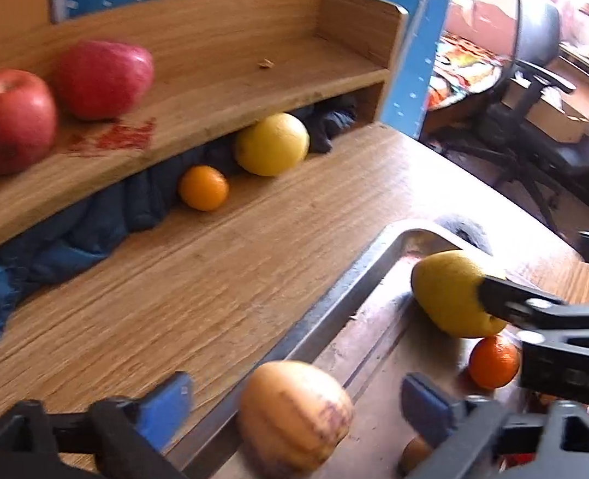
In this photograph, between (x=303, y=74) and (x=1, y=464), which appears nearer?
(x=1, y=464)

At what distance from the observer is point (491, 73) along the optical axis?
1743 millimetres

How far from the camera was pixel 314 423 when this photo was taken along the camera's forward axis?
15.5 centimetres

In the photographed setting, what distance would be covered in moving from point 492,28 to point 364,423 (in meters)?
2.494

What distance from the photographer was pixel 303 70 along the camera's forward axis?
355 millimetres

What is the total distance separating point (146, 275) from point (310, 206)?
5.44 inches

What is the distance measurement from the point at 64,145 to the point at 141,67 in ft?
0.239

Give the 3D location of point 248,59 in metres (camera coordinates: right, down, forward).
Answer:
(-0.043, -0.172, 0.357)

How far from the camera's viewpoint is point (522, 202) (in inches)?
64.02

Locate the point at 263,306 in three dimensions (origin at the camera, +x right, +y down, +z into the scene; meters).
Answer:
(-0.019, 0.042, 0.252)

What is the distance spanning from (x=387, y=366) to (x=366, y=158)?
219mm

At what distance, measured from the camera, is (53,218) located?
21.8 centimetres

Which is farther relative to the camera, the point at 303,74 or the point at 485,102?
the point at 485,102

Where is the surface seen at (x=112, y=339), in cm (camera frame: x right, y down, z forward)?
(-10.9, 5.7, 21.9)

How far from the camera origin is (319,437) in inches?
6.06

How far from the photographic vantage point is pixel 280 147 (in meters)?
0.316

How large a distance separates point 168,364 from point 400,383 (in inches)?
5.36

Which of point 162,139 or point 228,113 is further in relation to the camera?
point 228,113

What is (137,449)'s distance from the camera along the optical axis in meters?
0.070

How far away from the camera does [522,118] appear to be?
126.9 centimetres

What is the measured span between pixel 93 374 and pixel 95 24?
0.248 metres

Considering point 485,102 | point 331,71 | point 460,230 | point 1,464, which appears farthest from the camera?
point 485,102

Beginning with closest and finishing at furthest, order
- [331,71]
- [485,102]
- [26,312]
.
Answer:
[26,312], [331,71], [485,102]
